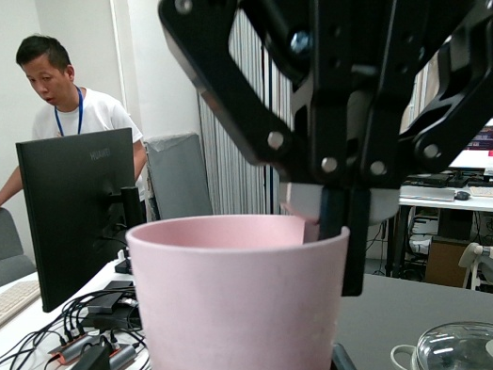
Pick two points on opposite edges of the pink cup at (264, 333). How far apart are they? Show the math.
Real span ≈ 6.0 cm
Edges: (145, 333), (335, 333)
Apparent span = 335 - 145 = 190 px
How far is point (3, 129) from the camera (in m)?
2.11
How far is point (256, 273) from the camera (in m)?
0.09
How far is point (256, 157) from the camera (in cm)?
12.5
